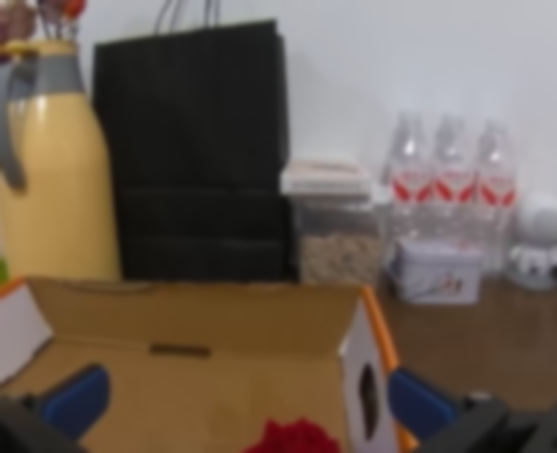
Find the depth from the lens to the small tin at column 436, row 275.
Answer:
47.8 cm
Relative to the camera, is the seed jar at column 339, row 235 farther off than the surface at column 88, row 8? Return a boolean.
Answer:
false
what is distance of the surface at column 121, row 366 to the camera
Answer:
34.5 cm
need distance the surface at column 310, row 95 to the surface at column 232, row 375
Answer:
40.3 cm
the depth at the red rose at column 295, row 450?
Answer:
21.0 cm
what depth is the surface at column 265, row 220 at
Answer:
50.8 cm
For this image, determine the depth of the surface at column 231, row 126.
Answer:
49.2 cm
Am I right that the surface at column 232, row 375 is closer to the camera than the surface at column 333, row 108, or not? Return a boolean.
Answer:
true
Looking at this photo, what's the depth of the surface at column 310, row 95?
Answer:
58.4 cm
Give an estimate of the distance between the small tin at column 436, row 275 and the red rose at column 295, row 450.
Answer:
32.8 cm
